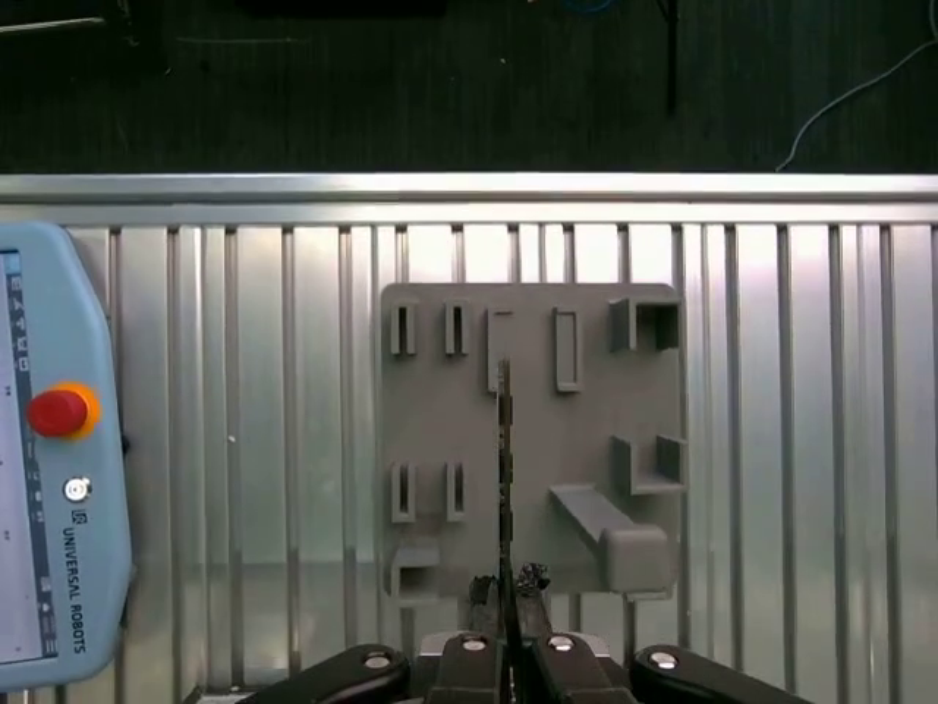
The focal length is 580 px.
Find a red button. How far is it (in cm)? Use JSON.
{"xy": [56, 414], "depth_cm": 34.5}
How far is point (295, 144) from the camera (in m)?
1.220
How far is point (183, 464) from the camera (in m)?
0.400
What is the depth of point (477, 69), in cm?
123.8
